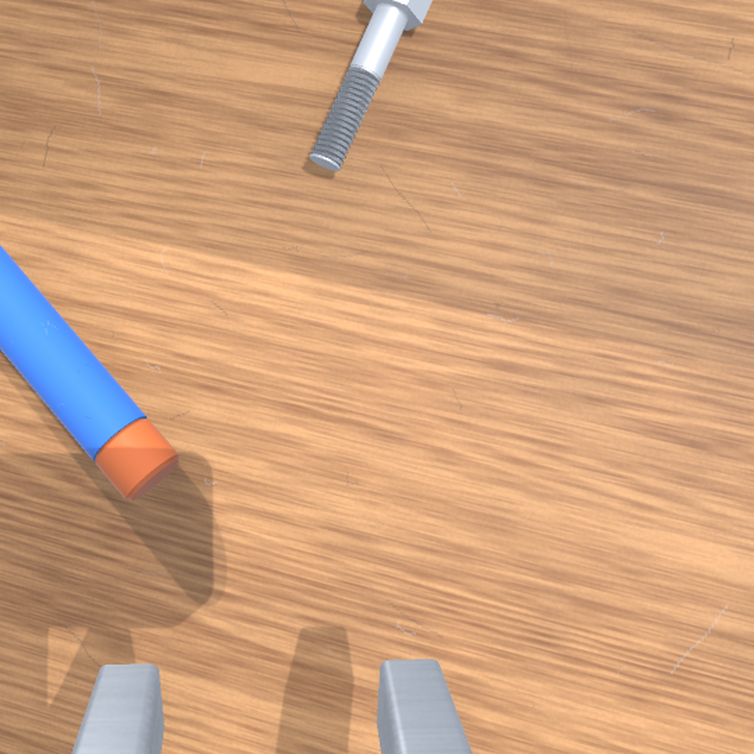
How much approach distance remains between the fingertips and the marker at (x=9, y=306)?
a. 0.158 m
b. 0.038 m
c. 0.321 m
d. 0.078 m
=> d. 0.078 m
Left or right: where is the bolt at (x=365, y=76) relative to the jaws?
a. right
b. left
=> a. right
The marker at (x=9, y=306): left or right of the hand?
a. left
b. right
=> a. left
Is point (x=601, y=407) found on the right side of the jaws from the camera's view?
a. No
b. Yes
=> b. Yes
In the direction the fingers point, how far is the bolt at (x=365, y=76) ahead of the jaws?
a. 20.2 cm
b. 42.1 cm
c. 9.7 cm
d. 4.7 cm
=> c. 9.7 cm
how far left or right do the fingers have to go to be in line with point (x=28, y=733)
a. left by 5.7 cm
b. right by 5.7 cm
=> a. left by 5.7 cm
